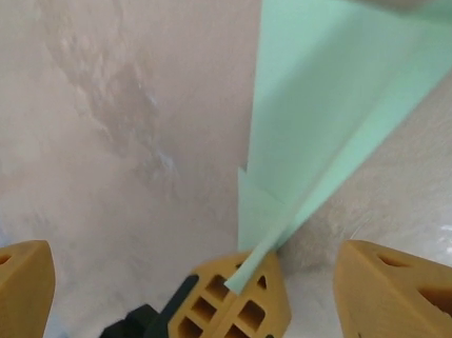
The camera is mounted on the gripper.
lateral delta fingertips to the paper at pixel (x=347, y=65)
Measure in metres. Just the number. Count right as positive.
0.058
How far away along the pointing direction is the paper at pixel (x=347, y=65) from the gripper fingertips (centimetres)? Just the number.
8.3
